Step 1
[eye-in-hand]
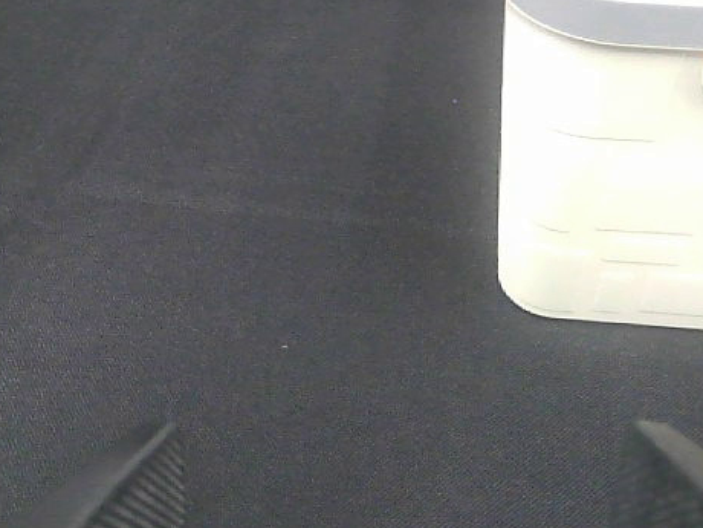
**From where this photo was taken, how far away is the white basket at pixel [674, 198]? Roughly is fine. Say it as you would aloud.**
three hundred fifty-four millimetres

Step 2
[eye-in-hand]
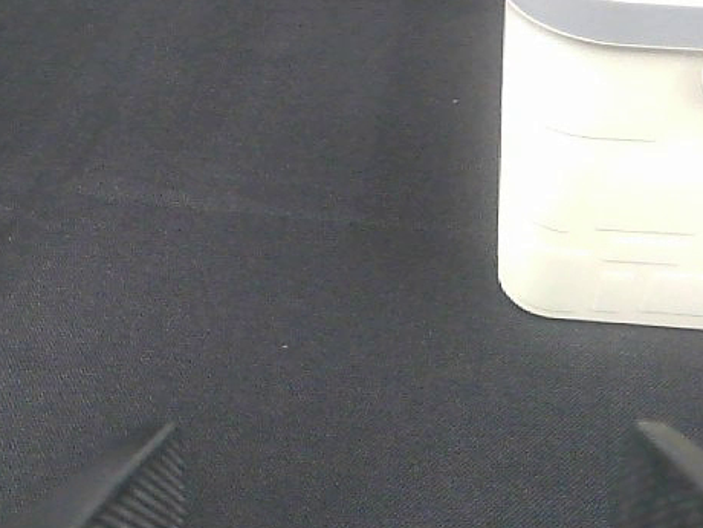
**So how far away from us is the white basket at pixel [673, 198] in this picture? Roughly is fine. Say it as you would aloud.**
three hundred fifty-four millimetres

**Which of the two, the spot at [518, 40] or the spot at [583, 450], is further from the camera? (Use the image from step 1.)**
the spot at [583, 450]

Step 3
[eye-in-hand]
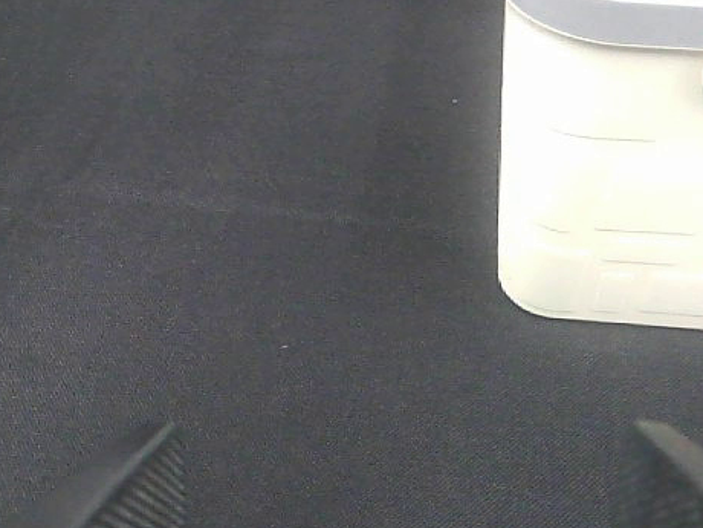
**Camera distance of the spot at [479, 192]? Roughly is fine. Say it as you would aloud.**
five hundred ten millimetres

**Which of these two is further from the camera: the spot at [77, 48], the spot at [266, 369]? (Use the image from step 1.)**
the spot at [77, 48]

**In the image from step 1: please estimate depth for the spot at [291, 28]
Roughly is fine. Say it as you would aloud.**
six hundred forty millimetres

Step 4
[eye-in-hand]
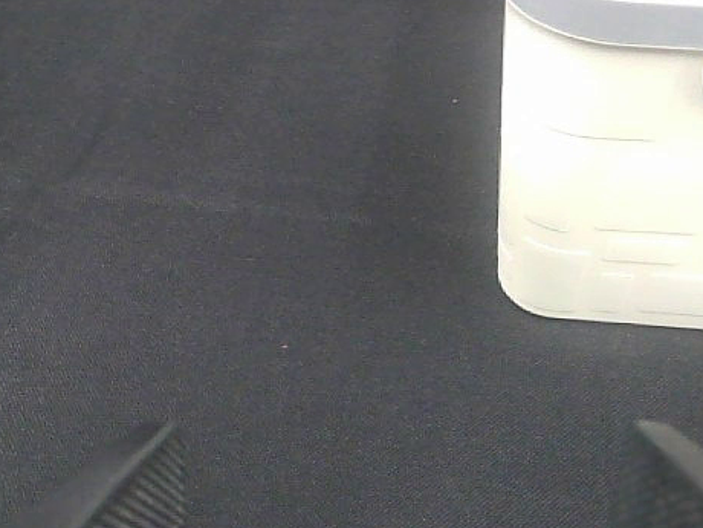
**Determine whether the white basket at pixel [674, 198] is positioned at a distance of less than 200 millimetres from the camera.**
no

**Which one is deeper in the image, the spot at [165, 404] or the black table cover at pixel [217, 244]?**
the black table cover at pixel [217, 244]

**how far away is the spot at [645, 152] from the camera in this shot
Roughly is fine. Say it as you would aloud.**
three hundred thirty-five millimetres

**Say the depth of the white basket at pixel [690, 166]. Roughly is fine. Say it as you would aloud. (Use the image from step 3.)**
three hundred thirty-eight millimetres

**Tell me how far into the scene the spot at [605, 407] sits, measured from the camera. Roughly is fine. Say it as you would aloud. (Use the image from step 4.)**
four hundred millimetres

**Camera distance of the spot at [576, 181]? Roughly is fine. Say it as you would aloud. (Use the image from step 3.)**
three hundred fifty-five millimetres

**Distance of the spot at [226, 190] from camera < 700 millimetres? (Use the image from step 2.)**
yes

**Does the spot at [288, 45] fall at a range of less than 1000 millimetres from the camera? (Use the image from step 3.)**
yes

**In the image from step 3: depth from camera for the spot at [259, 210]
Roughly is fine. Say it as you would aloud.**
five hundred four millimetres

